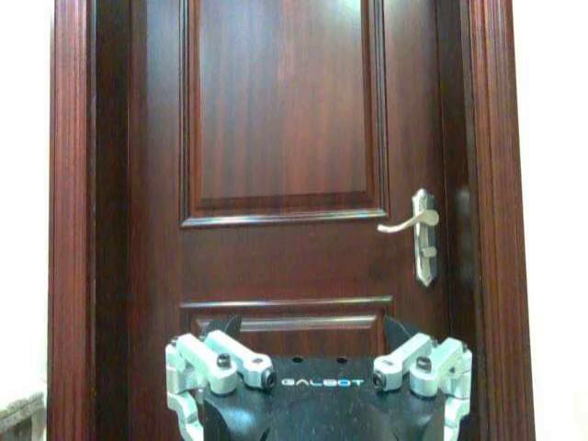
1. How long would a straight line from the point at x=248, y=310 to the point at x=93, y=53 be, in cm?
around 48.6 cm
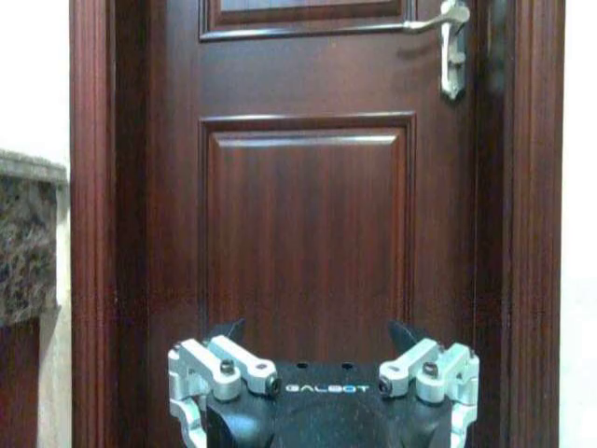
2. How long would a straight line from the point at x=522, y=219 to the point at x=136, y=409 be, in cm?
around 76.9 cm
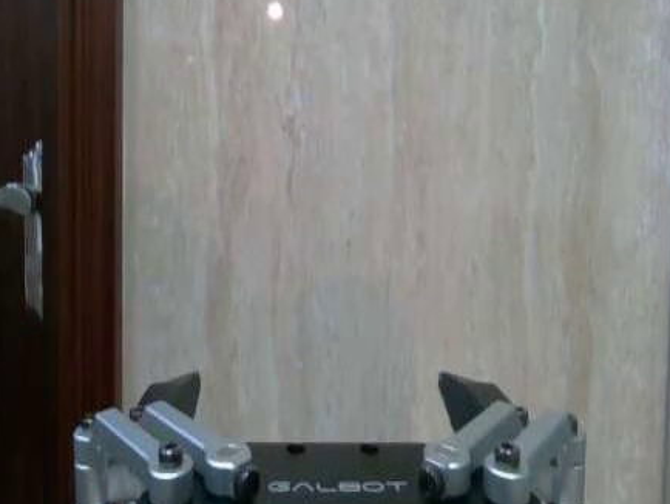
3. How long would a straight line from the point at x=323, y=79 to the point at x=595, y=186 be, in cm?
around 26.5 cm
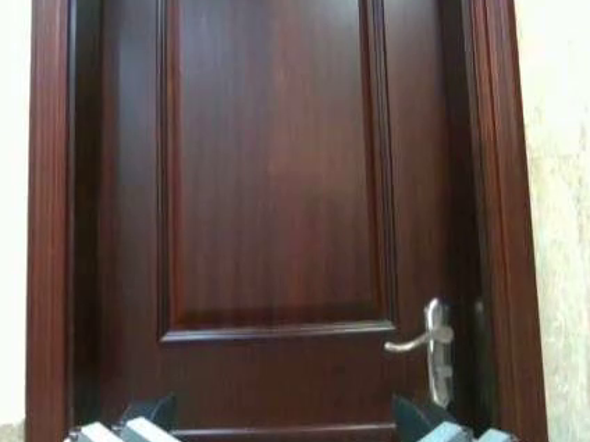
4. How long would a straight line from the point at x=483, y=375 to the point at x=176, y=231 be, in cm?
around 58.4 cm
